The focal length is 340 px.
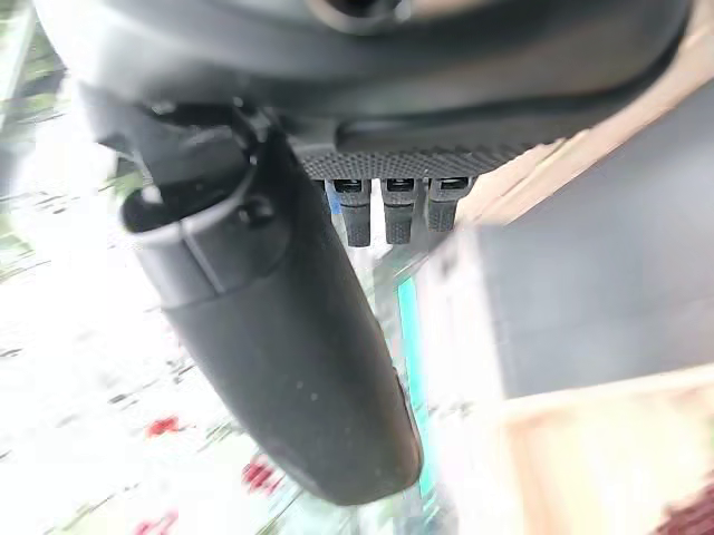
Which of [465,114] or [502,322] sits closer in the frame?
[465,114]

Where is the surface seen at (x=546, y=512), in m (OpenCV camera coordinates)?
(0.239, 0.294, 0.417)

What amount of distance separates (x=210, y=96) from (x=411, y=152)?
1.54 inches

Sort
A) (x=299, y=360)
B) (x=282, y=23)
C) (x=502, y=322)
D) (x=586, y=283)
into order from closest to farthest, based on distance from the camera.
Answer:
(x=282, y=23) < (x=299, y=360) < (x=586, y=283) < (x=502, y=322)

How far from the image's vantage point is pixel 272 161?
0.177 feet

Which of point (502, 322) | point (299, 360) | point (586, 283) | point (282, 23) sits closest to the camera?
point (282, 23)

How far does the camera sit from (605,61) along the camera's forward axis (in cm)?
4.7

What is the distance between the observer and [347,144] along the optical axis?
0.061 m

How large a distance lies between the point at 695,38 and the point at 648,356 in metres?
0.305

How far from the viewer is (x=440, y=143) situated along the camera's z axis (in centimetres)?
6.1

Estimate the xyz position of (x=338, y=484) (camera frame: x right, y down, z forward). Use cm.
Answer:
(-0.4, 4.7, 7.7)

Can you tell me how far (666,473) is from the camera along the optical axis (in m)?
0.337

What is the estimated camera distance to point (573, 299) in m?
0.455

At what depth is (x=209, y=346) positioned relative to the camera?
57 millimetres

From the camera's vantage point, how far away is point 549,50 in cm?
4.5

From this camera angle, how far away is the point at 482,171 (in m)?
0.084

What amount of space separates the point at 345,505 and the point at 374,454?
0.057ft

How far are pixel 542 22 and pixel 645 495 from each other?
51.0 centimetres

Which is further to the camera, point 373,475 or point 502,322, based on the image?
point 502,322

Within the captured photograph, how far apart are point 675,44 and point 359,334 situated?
6.6 cm

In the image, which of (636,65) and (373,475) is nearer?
(636,65)

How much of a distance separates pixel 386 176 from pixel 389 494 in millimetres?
82

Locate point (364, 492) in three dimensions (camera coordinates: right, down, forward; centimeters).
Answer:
(0.2, 5.2, 8.1)
